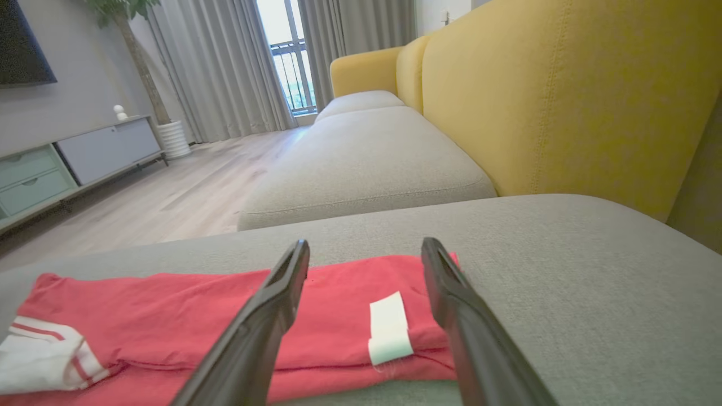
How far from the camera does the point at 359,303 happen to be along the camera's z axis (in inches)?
8.49

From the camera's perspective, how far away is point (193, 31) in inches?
118.88

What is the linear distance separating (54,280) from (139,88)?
11.589 ft

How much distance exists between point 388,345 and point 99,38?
3.73 metres

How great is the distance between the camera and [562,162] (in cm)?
46.2

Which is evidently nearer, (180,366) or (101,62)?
(180,366)

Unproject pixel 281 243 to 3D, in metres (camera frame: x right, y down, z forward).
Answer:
(-0.101, 0.023, 0.350)

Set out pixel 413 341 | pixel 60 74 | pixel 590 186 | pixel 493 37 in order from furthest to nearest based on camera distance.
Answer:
pixel 60 74
pixel 493 37
pixel 590 186
pixel 413 341

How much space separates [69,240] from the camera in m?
1.46

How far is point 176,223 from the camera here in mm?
1429

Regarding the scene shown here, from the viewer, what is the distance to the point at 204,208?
1.55 metres

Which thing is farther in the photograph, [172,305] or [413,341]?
[172,305]

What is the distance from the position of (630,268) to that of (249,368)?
31.6 centimetres

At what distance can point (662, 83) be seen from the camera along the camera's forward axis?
1.272 ft

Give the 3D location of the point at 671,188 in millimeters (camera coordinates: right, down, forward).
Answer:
(554, -66, 471)

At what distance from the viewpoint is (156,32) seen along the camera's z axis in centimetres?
300.0

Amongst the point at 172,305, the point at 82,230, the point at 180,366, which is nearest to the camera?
the point at 180,366

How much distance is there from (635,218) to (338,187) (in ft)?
1.51

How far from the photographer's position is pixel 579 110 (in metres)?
0.42

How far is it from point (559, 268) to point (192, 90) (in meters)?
4.11

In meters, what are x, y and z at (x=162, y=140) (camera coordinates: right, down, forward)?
(-1.920, -0.816, 2.632)

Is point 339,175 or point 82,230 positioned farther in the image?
point 82,230

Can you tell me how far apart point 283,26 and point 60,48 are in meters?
2.05
